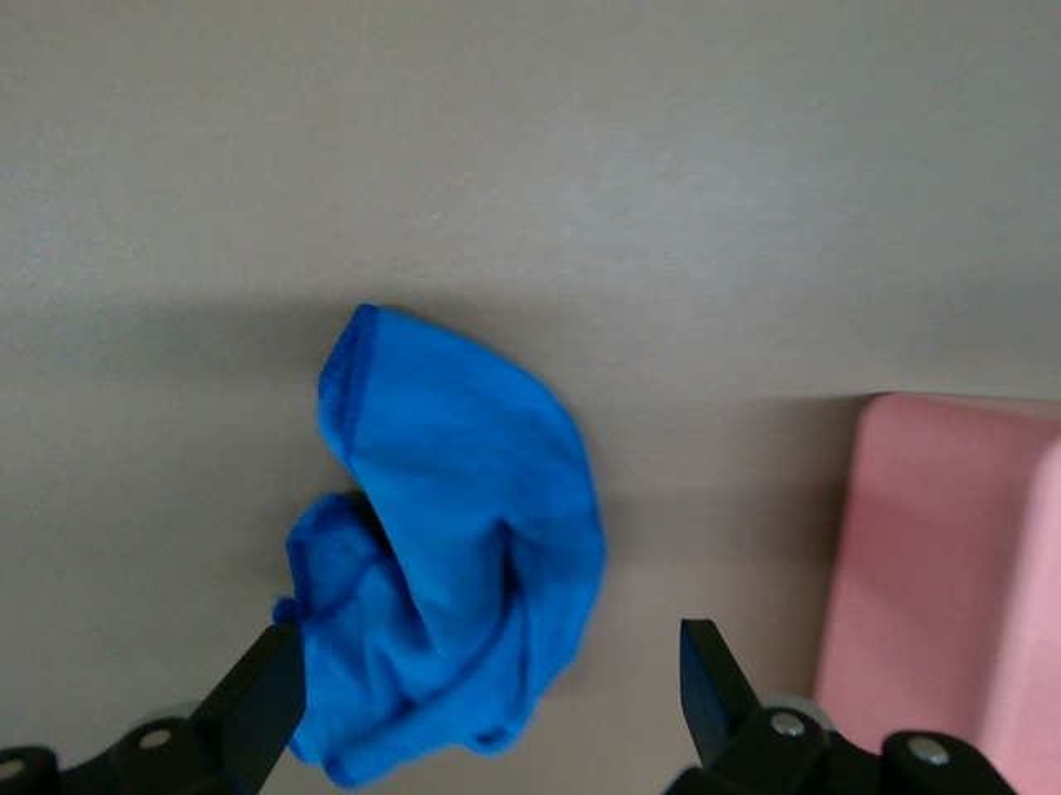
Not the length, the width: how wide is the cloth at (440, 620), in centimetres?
11.8 centimetres
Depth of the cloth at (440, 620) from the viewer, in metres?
0.222 metres
